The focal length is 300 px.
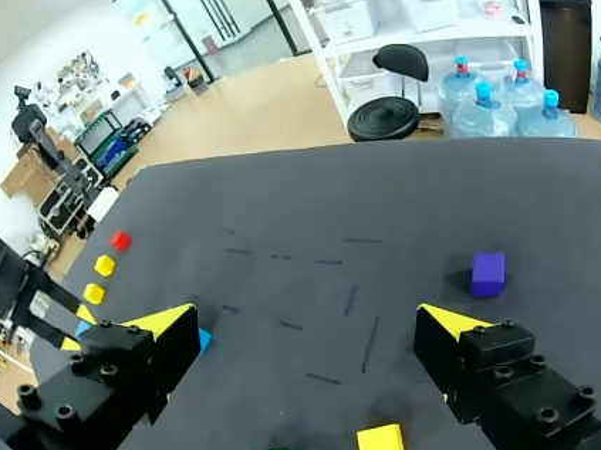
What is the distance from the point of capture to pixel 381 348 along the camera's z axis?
25.5 centimetres

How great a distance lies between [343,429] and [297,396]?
57 mm

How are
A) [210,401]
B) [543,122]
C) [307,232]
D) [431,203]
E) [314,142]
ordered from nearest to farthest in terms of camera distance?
[210,401], [431,203], [307,232], [543,122], [314,142]

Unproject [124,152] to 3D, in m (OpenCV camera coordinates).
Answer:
(-2.389, -0.929, 3.471)

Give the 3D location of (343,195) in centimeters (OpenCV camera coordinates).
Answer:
(5.7, -4.0, 40.2)

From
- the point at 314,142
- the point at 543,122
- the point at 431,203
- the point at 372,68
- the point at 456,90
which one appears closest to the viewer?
the point at 431,203

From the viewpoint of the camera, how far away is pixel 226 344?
0.329m

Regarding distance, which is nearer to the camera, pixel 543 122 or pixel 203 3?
pixel 543 122

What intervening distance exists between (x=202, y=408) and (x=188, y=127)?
3389 mm

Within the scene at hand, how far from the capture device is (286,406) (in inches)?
10.01

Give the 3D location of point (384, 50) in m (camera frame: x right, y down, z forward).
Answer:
(0.339, -0.717, 1.051)

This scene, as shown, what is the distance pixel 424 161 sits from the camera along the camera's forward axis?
1.235 ft

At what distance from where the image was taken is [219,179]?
1.874 feet

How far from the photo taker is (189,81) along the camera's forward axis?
12.870 ft

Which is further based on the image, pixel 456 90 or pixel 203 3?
pixel 203 3

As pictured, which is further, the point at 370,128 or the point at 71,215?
the point at 71,215

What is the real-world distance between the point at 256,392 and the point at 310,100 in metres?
2.334

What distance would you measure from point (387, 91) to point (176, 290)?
4.585 ft

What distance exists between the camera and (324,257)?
0.350m

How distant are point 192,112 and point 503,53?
342.3 centimetres

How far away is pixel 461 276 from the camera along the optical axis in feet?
0.860

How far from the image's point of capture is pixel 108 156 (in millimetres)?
3402

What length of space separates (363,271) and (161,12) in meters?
4.496
